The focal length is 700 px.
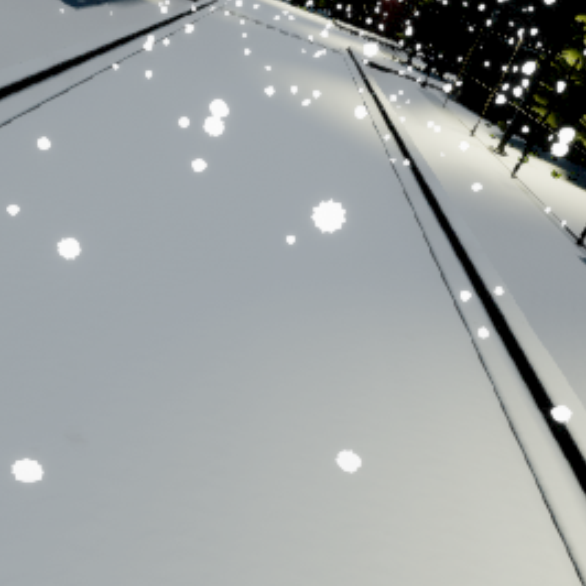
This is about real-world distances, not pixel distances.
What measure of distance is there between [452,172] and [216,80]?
638cm

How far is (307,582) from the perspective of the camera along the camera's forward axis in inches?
165

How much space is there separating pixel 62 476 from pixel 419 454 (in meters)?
3.11

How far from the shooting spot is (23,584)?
3344 mm

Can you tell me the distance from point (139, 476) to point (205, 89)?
13.7 m

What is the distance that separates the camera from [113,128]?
11.1 meters

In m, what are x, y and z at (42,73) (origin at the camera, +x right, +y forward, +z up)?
(-4.28, 11.76, 3.69)

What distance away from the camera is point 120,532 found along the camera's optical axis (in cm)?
394

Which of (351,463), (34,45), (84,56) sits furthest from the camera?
(34,45)

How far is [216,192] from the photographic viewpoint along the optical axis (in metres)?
10.2

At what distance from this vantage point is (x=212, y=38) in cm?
2516

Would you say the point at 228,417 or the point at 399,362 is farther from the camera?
the point at 399,362

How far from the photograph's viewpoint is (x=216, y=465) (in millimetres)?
4814

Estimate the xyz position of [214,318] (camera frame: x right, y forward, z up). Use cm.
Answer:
(-79, 675, -26)

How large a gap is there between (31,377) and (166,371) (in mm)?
1142

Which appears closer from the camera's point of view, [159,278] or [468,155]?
[159,278]

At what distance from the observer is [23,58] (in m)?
14.0

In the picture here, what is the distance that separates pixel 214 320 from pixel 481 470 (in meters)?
2.71

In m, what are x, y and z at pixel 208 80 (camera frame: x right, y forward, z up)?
(-2.22, 17.82, 5.23)

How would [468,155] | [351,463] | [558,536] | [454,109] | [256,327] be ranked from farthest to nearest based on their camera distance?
[454,109], [468,155], [256,327], [558,536], [351,463]

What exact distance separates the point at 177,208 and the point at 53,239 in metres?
2.36

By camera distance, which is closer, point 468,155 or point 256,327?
point 256,327

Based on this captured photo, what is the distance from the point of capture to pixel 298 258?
9058 millimetres
